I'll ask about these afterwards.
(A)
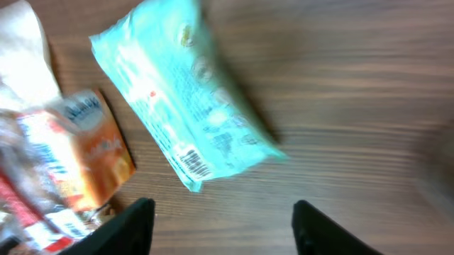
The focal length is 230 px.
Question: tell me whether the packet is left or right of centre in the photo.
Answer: left

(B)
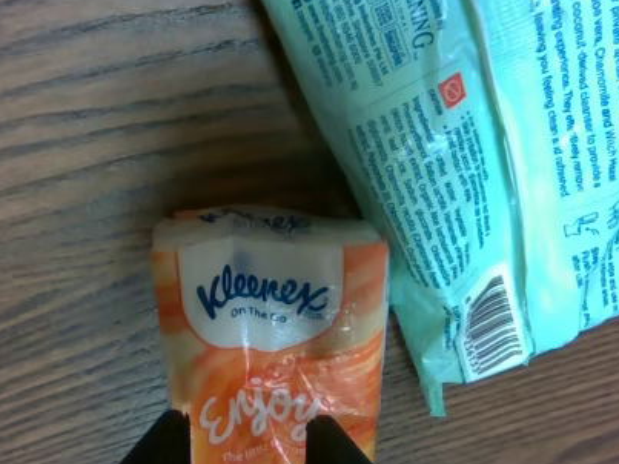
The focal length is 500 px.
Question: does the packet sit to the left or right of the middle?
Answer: right

